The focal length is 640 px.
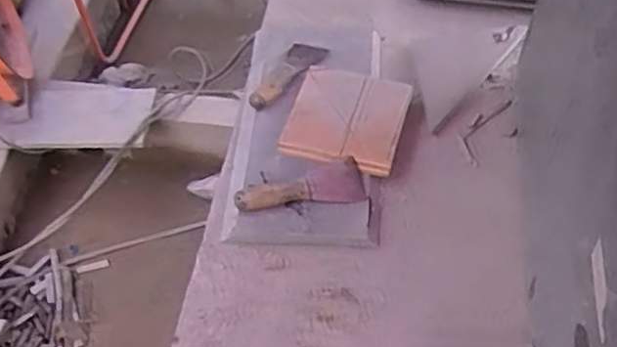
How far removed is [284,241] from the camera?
88.9cm

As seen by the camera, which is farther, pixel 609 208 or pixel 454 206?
pixel 454 206

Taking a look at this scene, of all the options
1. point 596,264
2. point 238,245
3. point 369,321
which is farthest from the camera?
point 238,245

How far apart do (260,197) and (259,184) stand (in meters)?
0.03

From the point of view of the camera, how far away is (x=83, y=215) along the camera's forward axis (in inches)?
74.59

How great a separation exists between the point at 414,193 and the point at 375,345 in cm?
25.8

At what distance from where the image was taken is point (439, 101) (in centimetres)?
106.3

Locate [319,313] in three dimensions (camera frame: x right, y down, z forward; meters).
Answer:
(0.015, 0.186, 0.823)

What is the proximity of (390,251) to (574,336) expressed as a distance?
1.022 feet

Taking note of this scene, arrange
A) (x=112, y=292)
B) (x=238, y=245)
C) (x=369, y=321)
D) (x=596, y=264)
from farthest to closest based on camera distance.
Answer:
(x=112, y=292)
(x=238, y=245)
(x=369, y=321)
(x=596, y=264)

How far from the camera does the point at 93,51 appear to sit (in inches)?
93.13

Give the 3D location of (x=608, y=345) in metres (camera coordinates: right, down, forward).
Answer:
(0.256, 0.147, 0.514)

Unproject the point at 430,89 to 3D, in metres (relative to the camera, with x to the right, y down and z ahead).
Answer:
(0.208, -0.137, 1.079)

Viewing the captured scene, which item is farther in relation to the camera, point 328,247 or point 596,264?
point 328,247

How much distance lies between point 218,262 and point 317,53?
42.8 cm

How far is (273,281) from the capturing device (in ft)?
2.82

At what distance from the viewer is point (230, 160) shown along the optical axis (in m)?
1.01

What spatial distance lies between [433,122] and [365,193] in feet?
0.66

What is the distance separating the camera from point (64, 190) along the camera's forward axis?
81.76 inches

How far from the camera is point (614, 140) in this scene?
1.892 ft

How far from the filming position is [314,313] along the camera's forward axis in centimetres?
82.3

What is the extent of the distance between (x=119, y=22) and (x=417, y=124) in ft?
6.05
